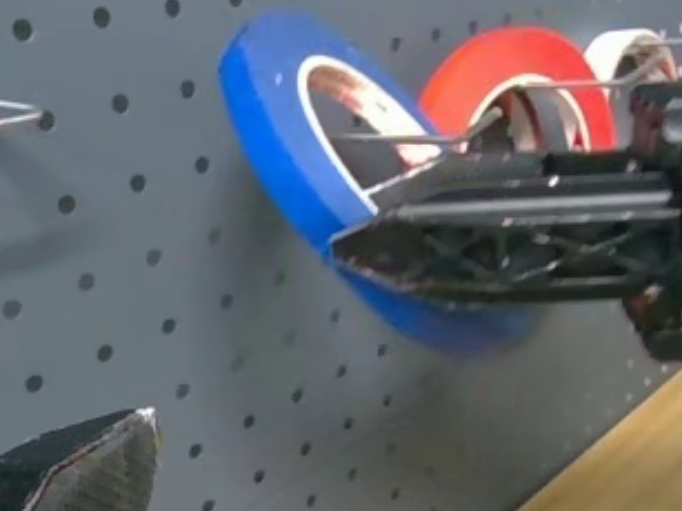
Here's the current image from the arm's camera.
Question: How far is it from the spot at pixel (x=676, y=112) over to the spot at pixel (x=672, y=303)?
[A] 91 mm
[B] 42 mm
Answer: B

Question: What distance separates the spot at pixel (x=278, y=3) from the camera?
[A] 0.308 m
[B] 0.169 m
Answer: A

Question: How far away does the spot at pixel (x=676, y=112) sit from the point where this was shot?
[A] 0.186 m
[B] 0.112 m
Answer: A

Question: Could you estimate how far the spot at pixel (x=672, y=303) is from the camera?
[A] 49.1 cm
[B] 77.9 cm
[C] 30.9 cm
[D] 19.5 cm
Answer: D

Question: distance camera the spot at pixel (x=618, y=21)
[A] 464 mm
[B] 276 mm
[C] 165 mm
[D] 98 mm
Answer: A

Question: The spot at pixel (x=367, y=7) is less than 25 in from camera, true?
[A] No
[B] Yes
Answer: B

